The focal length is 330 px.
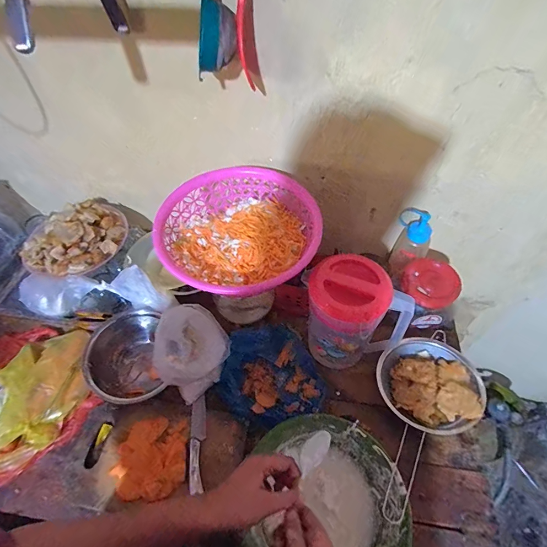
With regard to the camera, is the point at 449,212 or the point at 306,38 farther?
the point at 449,212

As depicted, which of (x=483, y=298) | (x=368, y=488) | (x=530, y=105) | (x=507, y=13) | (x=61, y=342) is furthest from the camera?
(x=483, y=298)

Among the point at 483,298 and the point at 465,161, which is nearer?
the point at 465,161

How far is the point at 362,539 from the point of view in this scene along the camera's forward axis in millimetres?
503

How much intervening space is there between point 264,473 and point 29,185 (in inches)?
35.04

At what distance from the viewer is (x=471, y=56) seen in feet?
1.464

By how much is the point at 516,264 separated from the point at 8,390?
109.2 centimetres

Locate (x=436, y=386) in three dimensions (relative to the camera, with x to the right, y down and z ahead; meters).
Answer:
(0.282, 0.195, 0.570)

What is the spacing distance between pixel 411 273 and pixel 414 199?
14.5 cm

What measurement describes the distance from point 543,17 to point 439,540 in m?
0.743

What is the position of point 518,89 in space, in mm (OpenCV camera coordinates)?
(347, -262, 468)

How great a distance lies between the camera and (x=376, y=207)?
2.221ft

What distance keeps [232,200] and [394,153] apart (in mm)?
304

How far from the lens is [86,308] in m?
0.731

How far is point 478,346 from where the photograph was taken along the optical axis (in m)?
1.626

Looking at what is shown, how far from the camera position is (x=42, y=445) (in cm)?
57.9

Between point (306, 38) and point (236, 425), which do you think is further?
point (236, 425)

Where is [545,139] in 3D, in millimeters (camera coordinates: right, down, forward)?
(426, -210, 516)

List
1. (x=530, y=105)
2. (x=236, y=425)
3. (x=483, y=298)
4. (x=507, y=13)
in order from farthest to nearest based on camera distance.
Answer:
(x=483, y=298) → (x=236, y=425) → (x=530, y=105) → (x=507, y=13)

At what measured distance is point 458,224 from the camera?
26.41 inches

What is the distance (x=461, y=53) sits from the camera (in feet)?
1.457

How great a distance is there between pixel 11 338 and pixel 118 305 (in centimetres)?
25.0

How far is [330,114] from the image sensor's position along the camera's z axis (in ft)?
1.767
